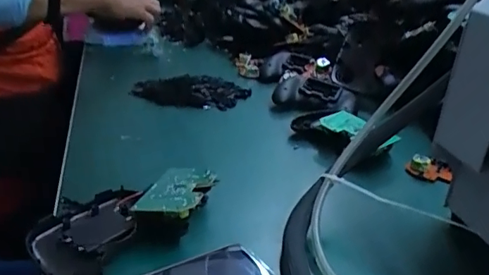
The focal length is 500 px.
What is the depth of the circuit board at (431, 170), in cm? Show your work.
Edge pixels: (406, 163), (452, 177)
Actual span ≈ 5.7 cm
Apparent span = sqrt((452 - 406)^2 + (177 - 163)^2) = 48 px
Depth = focal length * actual span / apparent span = 500 * 5.7 / 48 = 59.4 cm
